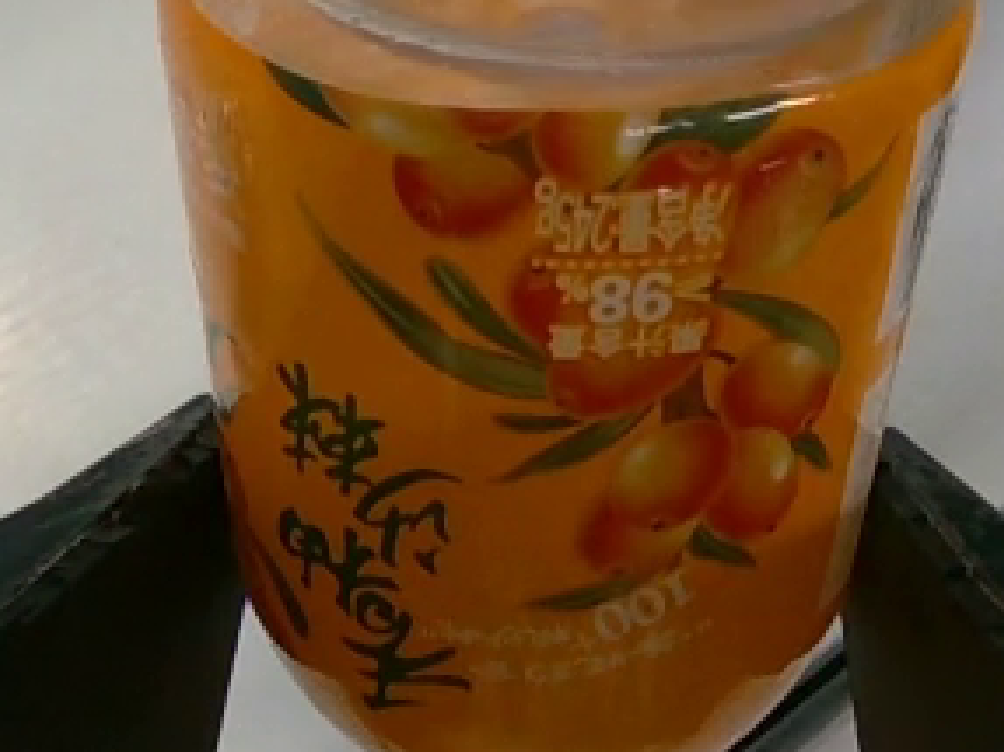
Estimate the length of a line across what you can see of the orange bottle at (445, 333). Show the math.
Real size ≈ 5.5 cm
Edge pixels: (201, 278), (876, 432)
Size in pixels = √((876 − 201)² + (432 − 278)²) = 692 px
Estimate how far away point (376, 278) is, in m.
0.091
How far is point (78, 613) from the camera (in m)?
0.098
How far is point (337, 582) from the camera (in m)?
0.110
